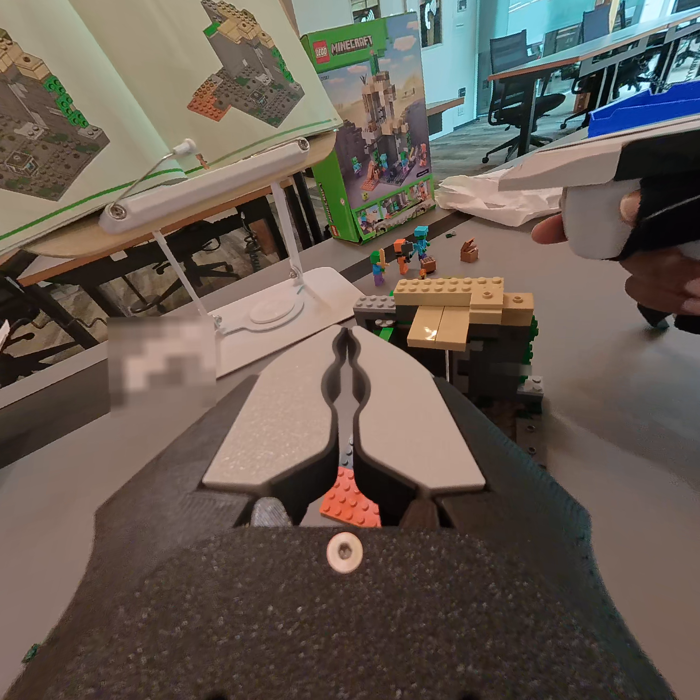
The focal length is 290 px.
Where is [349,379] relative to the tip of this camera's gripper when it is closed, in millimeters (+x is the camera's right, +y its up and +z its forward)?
(1, -37, 134)

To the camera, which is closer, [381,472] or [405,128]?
[381,472]

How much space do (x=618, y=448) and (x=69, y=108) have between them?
1.442 ft

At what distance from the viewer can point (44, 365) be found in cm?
175.6

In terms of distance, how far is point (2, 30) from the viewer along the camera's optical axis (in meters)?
0.197

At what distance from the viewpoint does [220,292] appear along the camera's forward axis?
0.502 m

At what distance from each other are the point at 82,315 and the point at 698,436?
3479mm

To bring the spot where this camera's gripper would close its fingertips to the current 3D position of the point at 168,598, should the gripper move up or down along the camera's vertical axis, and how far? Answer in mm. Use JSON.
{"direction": "down", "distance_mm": 46}

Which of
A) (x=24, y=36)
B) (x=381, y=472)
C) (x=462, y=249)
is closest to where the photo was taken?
(x=381, y=472)

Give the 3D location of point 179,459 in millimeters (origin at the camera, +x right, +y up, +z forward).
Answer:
(-39, -25, 68)

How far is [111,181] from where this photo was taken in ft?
0.745

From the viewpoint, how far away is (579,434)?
0.192m

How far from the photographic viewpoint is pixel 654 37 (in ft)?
8.109

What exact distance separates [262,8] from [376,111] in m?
0.195

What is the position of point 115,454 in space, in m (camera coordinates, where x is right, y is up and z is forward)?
(-0.219, -0.097, 0.274)

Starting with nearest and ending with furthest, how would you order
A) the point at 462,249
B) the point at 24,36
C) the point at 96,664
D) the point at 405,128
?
1. the point at 96,664
2. the point at 24,36
3. the point at 462,249
4. the point at 405,128

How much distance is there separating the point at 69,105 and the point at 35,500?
0.318m

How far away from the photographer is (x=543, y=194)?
0.410m

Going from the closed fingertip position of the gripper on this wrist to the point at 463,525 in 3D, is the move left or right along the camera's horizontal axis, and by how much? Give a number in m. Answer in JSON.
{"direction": "right", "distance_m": 0.023}

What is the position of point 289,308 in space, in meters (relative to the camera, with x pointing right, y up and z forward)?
(-0.079, 0.054, 0.383)

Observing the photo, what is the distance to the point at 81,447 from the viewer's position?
11.44 inches

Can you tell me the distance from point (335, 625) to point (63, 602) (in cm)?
26.2

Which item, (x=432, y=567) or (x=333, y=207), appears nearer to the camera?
(x=432, y=567)

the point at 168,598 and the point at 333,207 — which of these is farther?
the point at 333,207

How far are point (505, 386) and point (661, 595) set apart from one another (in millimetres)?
117

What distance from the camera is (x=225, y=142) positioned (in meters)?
0.276

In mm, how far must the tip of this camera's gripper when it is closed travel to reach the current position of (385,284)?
268
